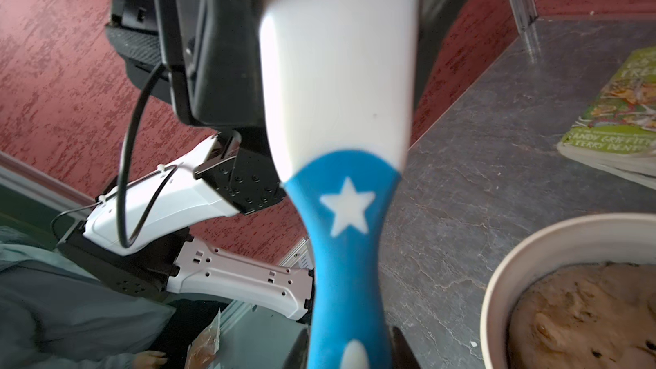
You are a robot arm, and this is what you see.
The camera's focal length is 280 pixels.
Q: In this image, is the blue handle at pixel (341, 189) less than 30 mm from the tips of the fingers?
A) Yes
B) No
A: B
